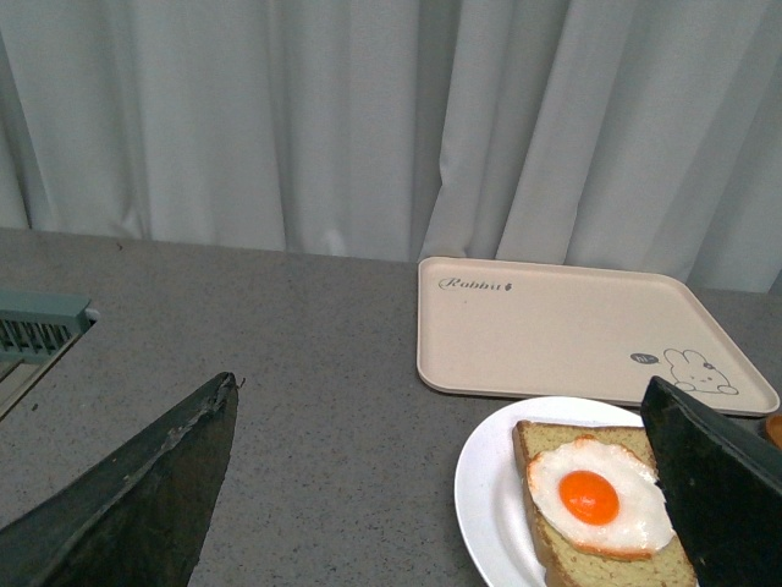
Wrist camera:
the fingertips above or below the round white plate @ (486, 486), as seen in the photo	Above.
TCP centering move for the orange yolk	0.14 m to the right / 0.24 m down.
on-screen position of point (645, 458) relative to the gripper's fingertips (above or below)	Below.
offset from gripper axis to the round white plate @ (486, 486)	0.06 m to the right / 0.25 m down.
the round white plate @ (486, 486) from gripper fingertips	0.31 m.
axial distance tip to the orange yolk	0.16 m.
